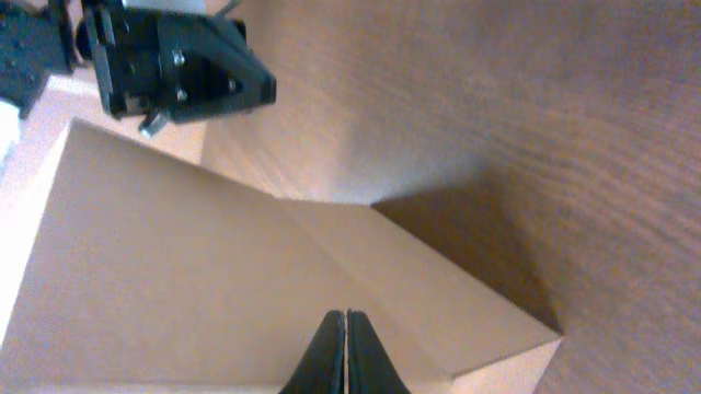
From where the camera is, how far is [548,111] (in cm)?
21.2

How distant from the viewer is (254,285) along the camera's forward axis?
0.130 m

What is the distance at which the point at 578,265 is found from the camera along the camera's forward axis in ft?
0.634

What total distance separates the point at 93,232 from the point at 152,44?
14.6 centimetres

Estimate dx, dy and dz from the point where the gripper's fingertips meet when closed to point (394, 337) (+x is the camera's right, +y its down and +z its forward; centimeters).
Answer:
(1.9, 2.2, 4.7)

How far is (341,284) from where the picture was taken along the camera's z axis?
162 millimetres

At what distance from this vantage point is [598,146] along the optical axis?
0.621ft

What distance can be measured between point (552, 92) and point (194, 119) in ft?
0.730

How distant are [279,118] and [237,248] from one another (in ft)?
1.307

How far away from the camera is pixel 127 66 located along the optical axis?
0.218 metres

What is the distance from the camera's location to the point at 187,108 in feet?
0.746

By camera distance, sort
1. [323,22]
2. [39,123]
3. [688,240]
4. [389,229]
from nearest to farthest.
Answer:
[688,240], [389,229], [323,22], [39,123]

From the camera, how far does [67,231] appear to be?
115 mm

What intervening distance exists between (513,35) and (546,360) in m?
0.202

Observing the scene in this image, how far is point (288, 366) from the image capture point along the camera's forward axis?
0.327 ft

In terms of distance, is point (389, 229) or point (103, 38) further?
point (389, 229)

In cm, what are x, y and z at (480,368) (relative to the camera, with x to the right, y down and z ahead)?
(5.7, 7.3, 15.0)

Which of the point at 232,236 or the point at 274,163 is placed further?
the point at 274,163

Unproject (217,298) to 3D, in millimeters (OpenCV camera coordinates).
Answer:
(-42, 33, 114)

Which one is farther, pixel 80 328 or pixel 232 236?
pixel 232 236

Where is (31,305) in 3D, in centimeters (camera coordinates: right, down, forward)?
(-7.6, 2.6, 8.4)

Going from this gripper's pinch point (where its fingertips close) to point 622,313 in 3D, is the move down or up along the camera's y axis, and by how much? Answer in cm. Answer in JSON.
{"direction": "down", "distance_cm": 2.4}

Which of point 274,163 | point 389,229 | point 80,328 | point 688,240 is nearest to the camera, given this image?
point 80,328

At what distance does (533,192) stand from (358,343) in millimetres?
185

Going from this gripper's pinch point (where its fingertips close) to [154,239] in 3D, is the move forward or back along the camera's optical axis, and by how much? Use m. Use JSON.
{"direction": "forward", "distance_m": 0.036}

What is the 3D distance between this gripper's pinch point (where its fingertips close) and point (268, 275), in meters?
0.056

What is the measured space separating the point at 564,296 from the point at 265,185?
43.5cm
